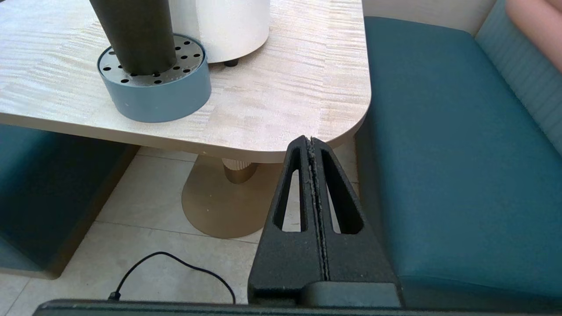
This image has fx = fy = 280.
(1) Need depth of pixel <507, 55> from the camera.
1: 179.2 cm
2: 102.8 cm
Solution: 2
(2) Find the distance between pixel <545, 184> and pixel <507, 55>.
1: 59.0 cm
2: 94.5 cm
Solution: 1
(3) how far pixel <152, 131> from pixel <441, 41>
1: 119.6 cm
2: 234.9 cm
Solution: 1
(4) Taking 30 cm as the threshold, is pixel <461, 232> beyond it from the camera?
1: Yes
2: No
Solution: 1
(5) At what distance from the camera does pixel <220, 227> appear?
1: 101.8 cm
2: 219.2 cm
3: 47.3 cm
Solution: 1
